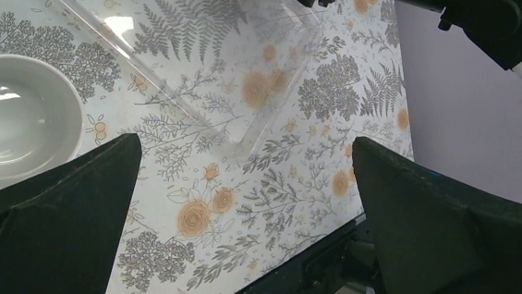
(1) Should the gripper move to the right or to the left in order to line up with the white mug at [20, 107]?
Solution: Left.
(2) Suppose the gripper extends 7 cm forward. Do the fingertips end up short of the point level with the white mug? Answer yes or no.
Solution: Yes.
